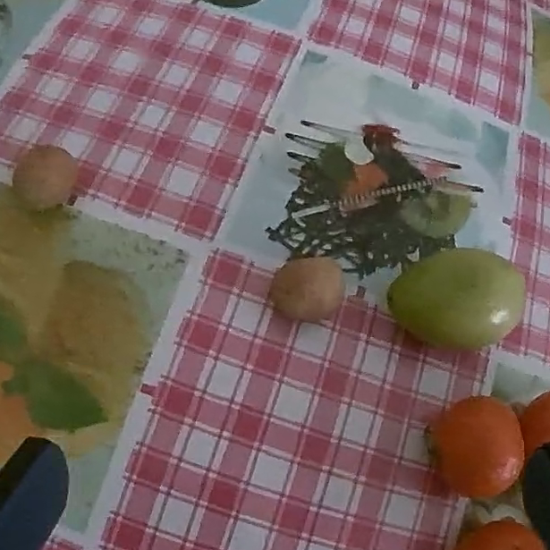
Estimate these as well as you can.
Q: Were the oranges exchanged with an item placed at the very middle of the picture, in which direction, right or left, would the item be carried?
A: Right
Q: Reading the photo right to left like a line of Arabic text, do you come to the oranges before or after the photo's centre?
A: Before
